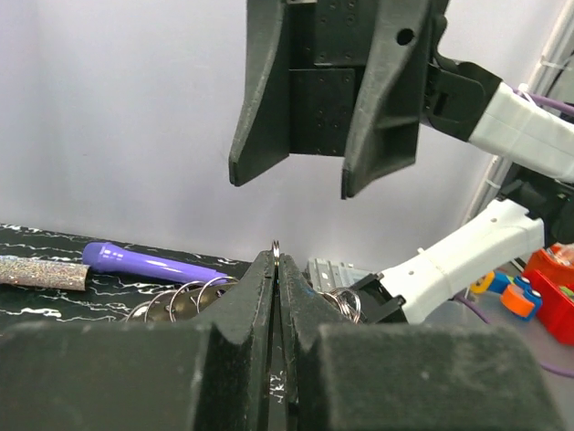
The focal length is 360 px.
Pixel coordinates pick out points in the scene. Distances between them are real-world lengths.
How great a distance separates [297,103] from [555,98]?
59.8 centimetres

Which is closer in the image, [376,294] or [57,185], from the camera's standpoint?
[376,294]

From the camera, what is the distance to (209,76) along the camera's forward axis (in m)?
0.566

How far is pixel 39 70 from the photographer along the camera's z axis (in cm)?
55.9

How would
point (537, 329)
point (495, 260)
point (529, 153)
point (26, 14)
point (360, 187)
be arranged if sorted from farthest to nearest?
point (537, 329) > point (26, 14) > point (495, 260) > point (529, 153) > point (360, 187)

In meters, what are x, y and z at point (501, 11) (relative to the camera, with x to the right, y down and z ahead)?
(0.330, -0.314, 0.551)

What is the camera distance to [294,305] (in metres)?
0.088

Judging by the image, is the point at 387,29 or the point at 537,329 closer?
the point at 387,29

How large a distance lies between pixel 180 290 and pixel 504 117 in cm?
48.9

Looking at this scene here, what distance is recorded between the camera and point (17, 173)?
2.094 ft

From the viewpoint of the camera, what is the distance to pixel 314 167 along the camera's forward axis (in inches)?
25.50

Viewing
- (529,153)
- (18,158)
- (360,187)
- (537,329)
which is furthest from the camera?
(537,329)

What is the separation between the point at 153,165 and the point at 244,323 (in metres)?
0.612

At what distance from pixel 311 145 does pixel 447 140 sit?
0.508 meters

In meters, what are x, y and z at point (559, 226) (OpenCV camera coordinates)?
(0.310, 0.013, 0.406)

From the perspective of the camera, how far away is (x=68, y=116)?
0.592 metres

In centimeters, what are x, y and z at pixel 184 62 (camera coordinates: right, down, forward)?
(-16.0, -24.0, 55.6)

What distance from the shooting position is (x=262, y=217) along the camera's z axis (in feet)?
2.249

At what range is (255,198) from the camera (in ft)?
2.198

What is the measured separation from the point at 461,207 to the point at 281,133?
60.4 cm

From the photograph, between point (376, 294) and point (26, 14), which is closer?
point (376, 294)

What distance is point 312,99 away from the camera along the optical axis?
209 mm

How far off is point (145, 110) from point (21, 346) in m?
0.624
